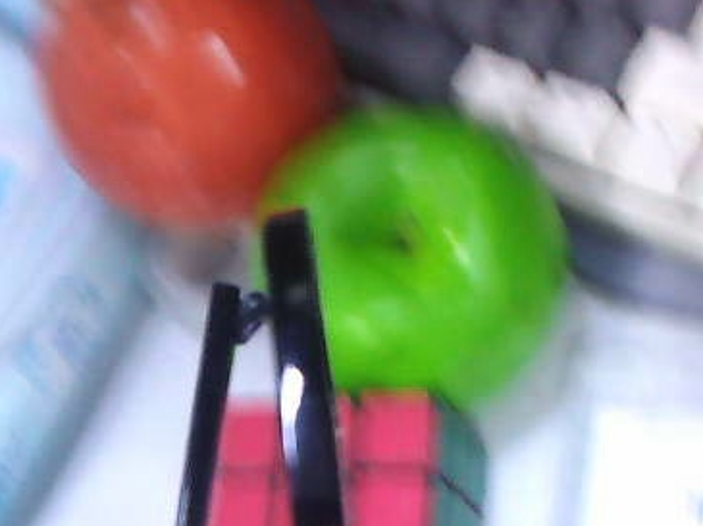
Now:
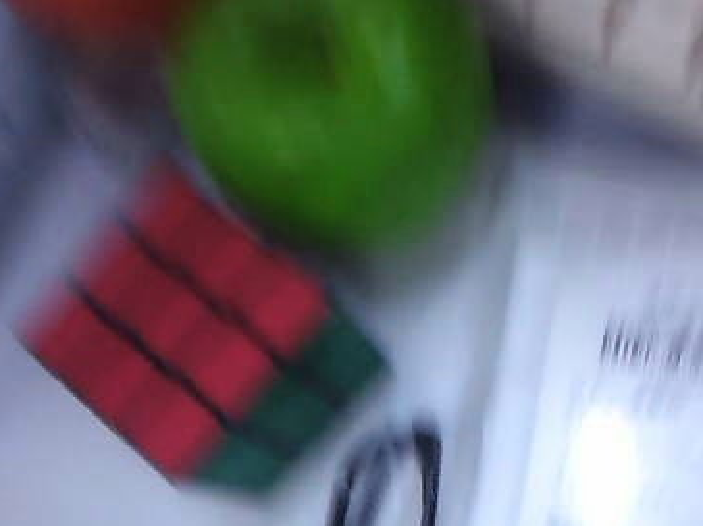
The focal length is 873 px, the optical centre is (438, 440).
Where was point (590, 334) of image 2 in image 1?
[673, 497]
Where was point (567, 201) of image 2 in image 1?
[642, 364]
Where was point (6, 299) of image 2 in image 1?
[95, 468]
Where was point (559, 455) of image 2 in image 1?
out of view
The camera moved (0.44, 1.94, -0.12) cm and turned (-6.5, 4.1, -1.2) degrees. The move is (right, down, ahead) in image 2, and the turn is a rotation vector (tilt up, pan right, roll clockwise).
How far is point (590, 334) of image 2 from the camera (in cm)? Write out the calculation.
In image 1: (673, 497)
Lens distortion: small
Corrected for the turn = (673, 497) rotated by (6.5, -4.1, 1.2) degrees = (607, 402)
Parallax in y = 402 - 334 = 68 px
Pixels from centre = 402 - 440 = -38 px
Depth = (focal length × move down - pixels from centre × move ahead) / parallax = (873 × 1.94 - (-38) × (-0.12)) / 68 = (1693.62 - 4.56) / 68 = 1689.06 / 68 = 24.8 cm
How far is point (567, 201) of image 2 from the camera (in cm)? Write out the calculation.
In image 1: (642, 364)
Lens distortion: small
Corrected for the turn = (642, 364) rotated by (6.5, -4.1, 1.2) degrees = (582, 268)
Parallax in y = 268 - 201 = 67 px
Pixels from centre = 268 - 440 = -172 px
Depth = (focal length × move down - pixels from centre × move ahead) / parallax = (873 × 1.94 - (-172) × (-0.12)) / 67 = (1693.62 - 20.64) / 67 = 1672.98 / 67 = 25.0 cm
